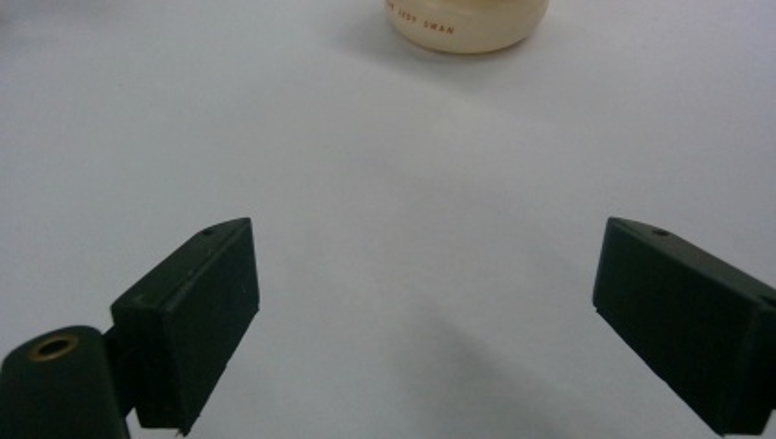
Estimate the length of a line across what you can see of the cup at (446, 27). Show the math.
Actual size: about 8.4 cm
Endpoints: (394, 27), (535, 27)
Size in pixels = 535 - 394 = 141 px
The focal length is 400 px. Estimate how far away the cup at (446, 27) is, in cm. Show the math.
Distance from the camera = focal length * actual size / size in pixels = 400 * 8.4 / 141 = 23.8 cm
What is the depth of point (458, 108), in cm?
21.4
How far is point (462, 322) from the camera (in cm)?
14.6
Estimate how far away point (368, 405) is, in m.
0.13
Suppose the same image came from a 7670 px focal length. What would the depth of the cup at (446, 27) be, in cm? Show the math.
Distance from the camera = focal length * actual size / size in pixels = 7670 * 8.4 / 141 = 456.9 cm
